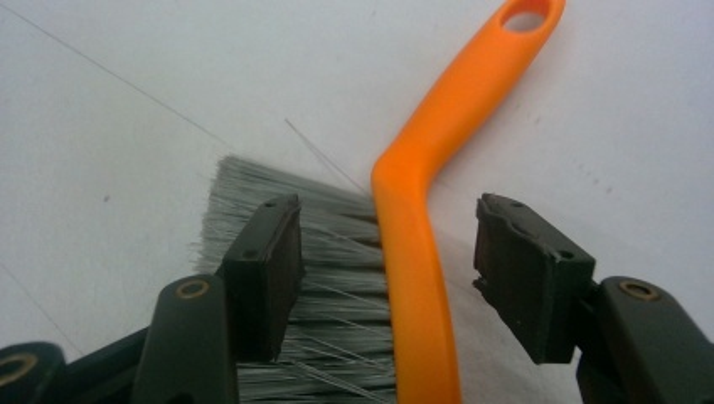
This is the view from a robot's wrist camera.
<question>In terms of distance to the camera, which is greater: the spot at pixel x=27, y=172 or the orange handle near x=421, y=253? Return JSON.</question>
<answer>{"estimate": "spot at pixel x=27, y=172"}</answer>
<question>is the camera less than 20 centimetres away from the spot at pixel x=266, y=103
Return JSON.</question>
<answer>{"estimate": true}</answer>
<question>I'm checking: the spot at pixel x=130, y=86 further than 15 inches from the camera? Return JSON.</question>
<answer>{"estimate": false}</answer>
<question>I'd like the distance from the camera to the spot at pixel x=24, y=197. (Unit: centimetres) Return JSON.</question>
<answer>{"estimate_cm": 16.1}</answer>
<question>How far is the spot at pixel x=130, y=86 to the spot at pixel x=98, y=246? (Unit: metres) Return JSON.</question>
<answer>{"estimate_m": 0.082}</answer>
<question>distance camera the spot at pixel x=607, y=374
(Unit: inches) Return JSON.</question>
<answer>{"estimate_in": 2.4}</answer>
